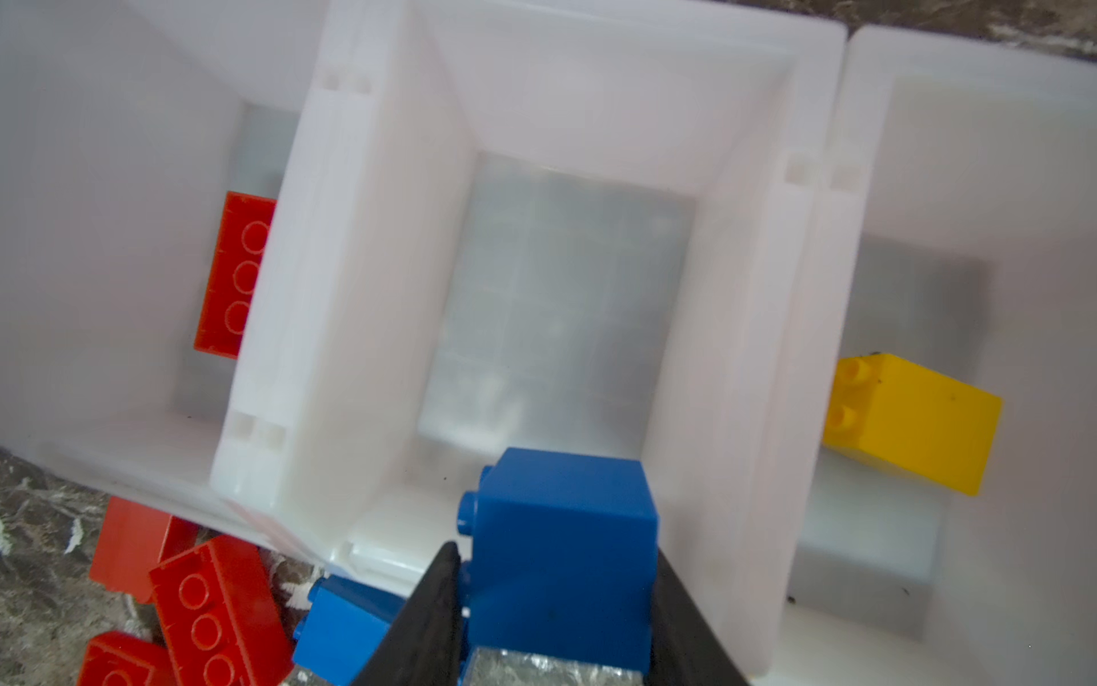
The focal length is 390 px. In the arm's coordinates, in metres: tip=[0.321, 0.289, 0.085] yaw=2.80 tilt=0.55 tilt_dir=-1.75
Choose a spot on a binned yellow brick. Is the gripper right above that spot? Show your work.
Binned yellow brick: pixel (913, 421)
Going straight down, the gripper lands at: (542, 563)
Error right in the picture ≈ 0.118 m
Error up in the picture ≈ 0.027 m
Picture right, in the arm's axes = (cos(yaw), sin(yaw)) = (cos(2.80), sin(2.80)) = (-0.942, 0.335)
Picture up, in the arm's axes = (-sin(yaw), cos(yaw)) = (-0.335, -0.942)
Move = error right × picture right + error up × picture up = 0.118 × (-0.942, 0.335) + 0.027 × (-0.335, -0.942) = (-0.120, 0.014) m
Goal = tip + move = (0.321, 0.289) + (-0.120, 0.014) = (0.201, 0.303) m
Distance to move = √((-0.120)² + 0.014²) = 0.121 m
Lined up (within 0.02 m)? 0.121 ≥ 0.02, so no
